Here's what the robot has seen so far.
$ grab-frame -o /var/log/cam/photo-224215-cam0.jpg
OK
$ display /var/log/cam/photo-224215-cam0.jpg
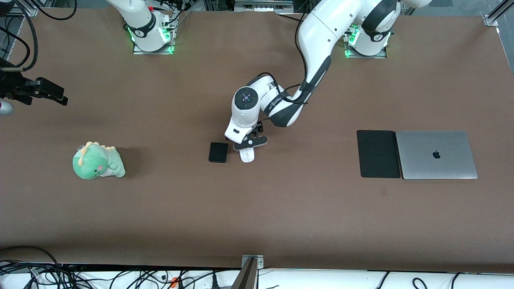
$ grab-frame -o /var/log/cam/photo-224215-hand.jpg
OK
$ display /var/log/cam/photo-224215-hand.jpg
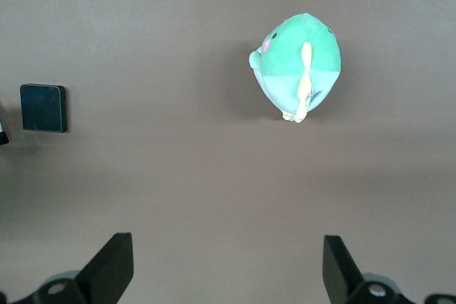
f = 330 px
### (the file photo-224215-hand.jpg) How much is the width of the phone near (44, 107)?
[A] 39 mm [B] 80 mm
[B] 80 mm

